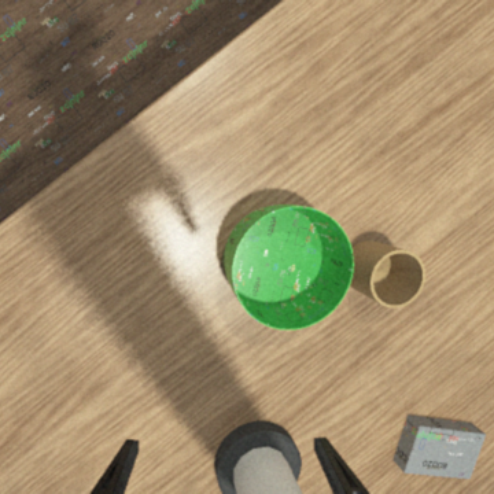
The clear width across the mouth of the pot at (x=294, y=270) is 103 mm.
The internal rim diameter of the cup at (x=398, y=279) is 49 mm.
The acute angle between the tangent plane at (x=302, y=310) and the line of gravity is 4°.
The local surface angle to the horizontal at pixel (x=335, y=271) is 87°.
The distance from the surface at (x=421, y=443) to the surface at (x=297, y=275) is 240 mm.
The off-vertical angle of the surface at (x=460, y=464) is 90°.
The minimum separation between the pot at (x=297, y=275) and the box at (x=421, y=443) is 197 mm.
